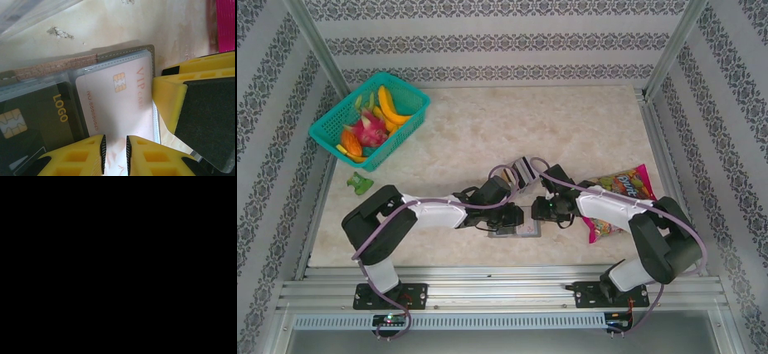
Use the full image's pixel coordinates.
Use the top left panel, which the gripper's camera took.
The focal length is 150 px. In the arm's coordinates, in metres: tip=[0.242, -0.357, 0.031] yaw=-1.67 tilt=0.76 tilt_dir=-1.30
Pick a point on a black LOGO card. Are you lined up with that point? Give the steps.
Black LOGO card: pixel (40, 117)
Spot straight below the gripper: (109, 137)
Offset right in the image ~ -0.042 m
Offset up in the image ~ 0.025 m
Image right, in the arm's axes = (cos(yaw), sin(yaw)) = (cos(-1.67), sin(-1.67)) = (-0.099, -0.995)
Image up, in the arm's axes = (-sin(yaw), cos(yaw)) = (0.995, -0.099)
Move = offset right * image right + offset up * image up = -0.042 * (-0.099, -0.995) + 0.025 * (0.995, -0.099) = (0.029, 0.039) m
Target = tip + move = (0.242, -0.357) + (0.029, 0.039) = (0.271, -0.318) m
Length of the move = sqrt(0.029**2 + 0.039**2) = 0.049 m
Lined up (within 0.02 m)? 0.049 >= 0.02, so no
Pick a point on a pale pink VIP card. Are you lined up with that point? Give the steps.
Pale pink VIP card: pixel (117, 99)
Spot straight below the gripper: (109, 137)
Offset right in the image ~ 0.005 m
Offset up in the image ~ 0.027 m
Image right, in the arm's axes = (cos(yaw), sin(yaw)) = (cos(-1.67), sin(-1.67)) = (-0.099, -0.995)
Image up, in the arm's axes = (-sin(yaw), cos(yaw)) = (0.995, -0.099)
Move = offset right * image right + offset up * image up = 0.005 * (-0.099, -0.995) + 0.027 * (0.995, -0.099) = (0.026, -0.008) m
Target = tip + move = (0.242, -0.357) + (0.026, -0.008) = (0.268, -0.365) m
Length of the move = sqrt(0.026**2 + (-0.008)**2) = 0.027 m
Lined up (within 0.02 m)? 0.027 >= 0.02, so no
